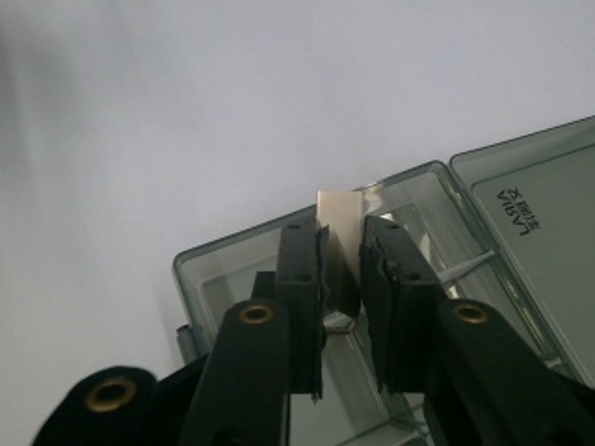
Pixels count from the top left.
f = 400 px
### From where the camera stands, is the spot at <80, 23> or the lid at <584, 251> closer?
lid at <584, 251>

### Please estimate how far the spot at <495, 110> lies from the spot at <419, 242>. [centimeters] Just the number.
10.8

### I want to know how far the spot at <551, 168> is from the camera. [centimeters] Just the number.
22.5

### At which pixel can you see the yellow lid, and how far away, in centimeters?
Yellow lid not visible

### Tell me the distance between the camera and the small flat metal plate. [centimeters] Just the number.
9.9

